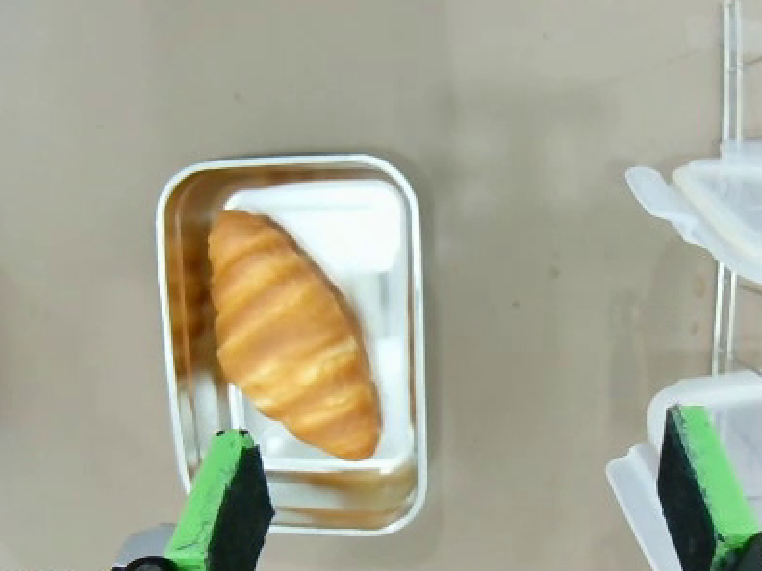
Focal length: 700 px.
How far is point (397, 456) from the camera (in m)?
0.380
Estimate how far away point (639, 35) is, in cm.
34.1
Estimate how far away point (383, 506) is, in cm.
36.3
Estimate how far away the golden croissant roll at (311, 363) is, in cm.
36.0
